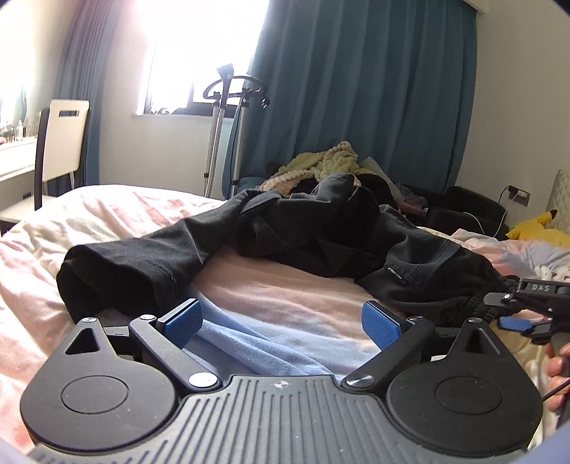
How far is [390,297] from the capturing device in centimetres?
33.3

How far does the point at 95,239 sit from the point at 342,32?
5.702 ft

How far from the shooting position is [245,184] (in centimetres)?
143.6

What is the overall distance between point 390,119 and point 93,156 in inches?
79.66

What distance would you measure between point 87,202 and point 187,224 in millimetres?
281

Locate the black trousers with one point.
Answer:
(321, 246)

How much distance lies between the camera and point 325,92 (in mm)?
1444

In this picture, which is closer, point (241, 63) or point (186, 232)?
point (186, 232)

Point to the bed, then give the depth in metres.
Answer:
(285, 296), 0.333 metres

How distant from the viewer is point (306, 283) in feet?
1.214

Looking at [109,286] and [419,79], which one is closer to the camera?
[109,286]

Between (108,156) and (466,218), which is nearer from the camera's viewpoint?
(466,218)

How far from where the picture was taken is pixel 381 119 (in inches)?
60.53

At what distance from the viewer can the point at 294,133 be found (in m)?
1.527

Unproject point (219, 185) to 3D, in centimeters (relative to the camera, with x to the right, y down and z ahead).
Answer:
(-34.5, -30.2, 145.5)

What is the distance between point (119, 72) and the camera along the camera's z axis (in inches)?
51.06

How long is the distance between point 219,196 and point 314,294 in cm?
122.8

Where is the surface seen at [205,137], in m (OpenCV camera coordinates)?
(-0.472, -0.635, 1.545)

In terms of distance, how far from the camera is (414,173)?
1.722 meters
